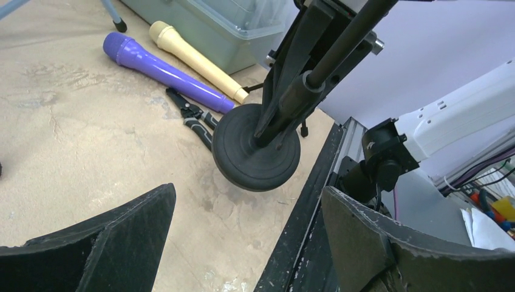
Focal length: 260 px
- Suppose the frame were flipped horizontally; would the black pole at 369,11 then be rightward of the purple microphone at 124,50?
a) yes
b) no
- b
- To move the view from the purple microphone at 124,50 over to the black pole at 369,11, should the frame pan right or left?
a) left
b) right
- b
